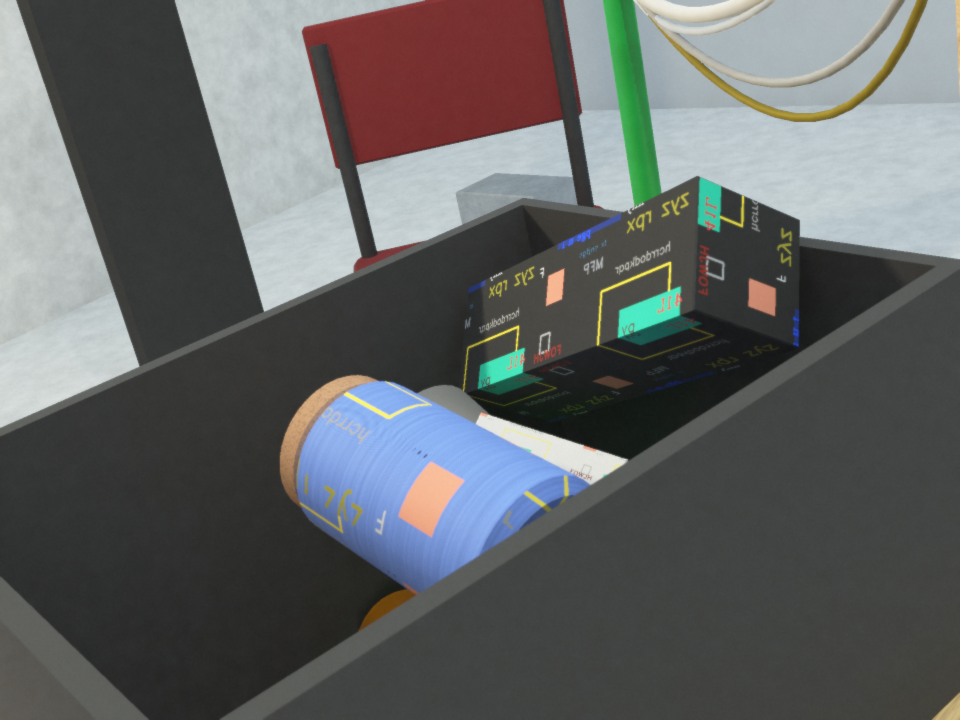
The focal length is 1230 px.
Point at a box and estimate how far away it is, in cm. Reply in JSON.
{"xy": [636, 305], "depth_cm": 57.9}
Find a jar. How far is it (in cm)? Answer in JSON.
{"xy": [411, 479], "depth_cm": 50.7}
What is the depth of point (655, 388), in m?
0.654
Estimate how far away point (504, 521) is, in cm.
47.5
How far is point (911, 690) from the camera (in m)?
0.580
